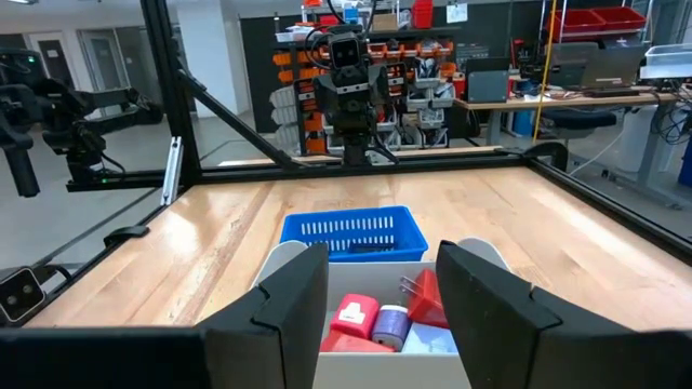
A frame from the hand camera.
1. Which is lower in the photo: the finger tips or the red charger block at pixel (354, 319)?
the red charger block at pixel (354, 319)
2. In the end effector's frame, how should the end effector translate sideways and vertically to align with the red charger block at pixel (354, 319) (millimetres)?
5 mm left, then 141 mm down
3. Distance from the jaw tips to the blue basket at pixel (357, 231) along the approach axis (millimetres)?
298 mm
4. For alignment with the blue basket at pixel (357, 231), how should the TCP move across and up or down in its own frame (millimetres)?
1 mm right, then 139 mm down
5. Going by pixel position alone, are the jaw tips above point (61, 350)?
yes
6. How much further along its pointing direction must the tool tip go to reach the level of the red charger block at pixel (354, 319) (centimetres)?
13.9 cm
